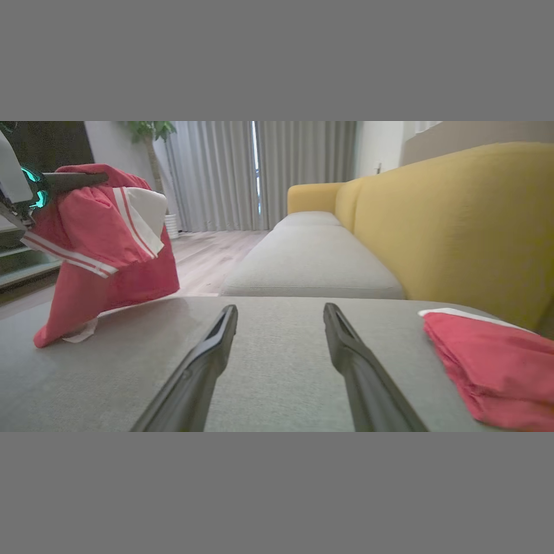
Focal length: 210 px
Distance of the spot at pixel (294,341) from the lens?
0.30 m
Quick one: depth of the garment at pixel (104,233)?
0.25 m
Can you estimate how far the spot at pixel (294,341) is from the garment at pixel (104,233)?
0.27 m
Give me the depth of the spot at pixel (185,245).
2.85 m
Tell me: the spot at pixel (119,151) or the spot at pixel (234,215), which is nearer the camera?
the spot at pixel (119,151)
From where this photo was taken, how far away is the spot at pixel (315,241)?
1.00 m
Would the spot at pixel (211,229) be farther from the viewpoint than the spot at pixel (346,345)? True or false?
true
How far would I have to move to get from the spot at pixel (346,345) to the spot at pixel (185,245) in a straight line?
3.12 m
